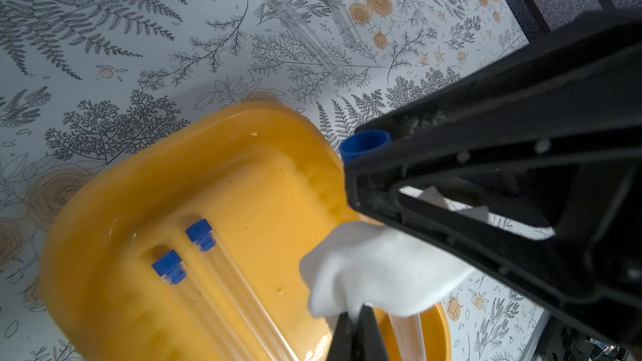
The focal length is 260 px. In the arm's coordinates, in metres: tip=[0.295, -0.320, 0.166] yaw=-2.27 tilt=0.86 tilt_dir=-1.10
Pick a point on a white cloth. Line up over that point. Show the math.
White cloth: pixel (380, 264)
Spot straight below the gripper: (282, 284)
Error right in the picture ≈ 0.006 m
Error up in the picture ≈ 0.017 m
Picture right, in the arm's axes = (cos(yaw), sin(yaw)) = (cos(-2.27), sin(-2.27)) = (-0.644, -0.765)
Picture up, in the arm's axes = (-sin(yaw), cos(yaw)) = (0.765, -0.644)
Move = error right · picture right + error up · picture up = 0.006 · (-0.644, -0.765) + 0.017 · (0.765, -0.644) = (0.009, -0.016) m
New position = tip + move = (0.295, -0.320) + (0.009, -0.016) = (0.304, -0.336) m
Length of the move = √(0.009² + (-0.016)²) = 0.018 m
Already lined up (within 0.02 m)? 0.018 < 0.02, so yes
